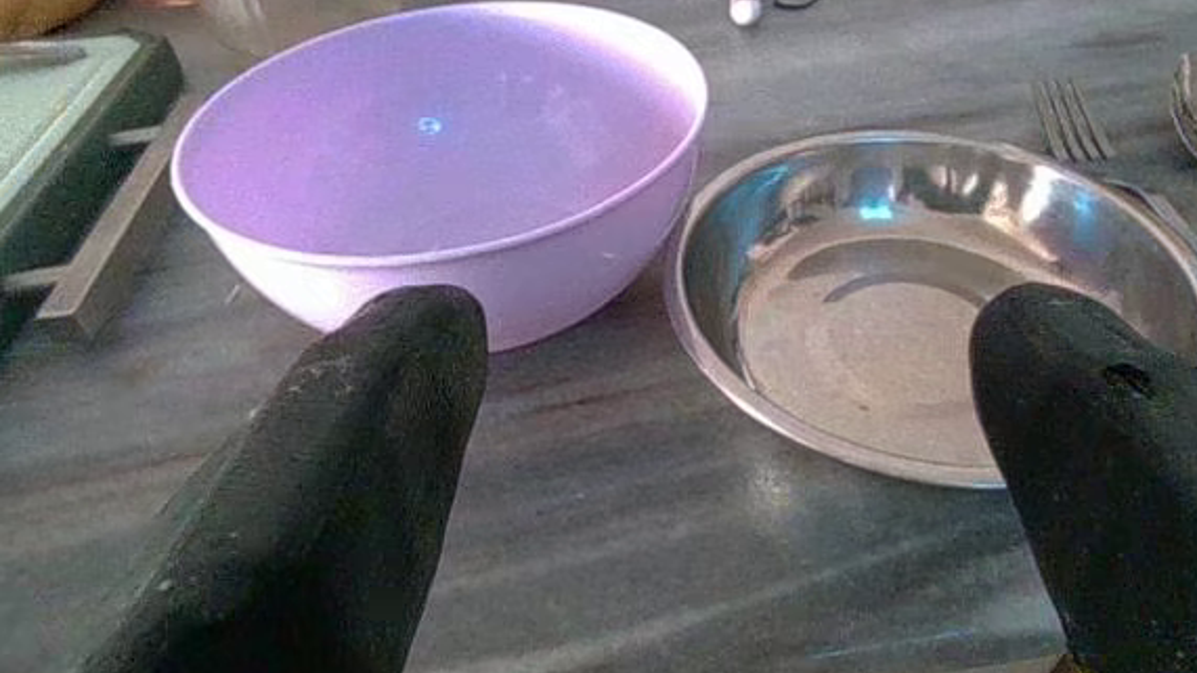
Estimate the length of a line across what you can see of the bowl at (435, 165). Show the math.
Real span ≈ 13.4 cm
Edge pixels: (181, 137), (685, 194)
Span in pixels = √((685 - 181)² + (194 - 137)²) = 507 px
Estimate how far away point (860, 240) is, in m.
0.257
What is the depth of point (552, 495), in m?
0.201
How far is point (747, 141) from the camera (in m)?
0.322
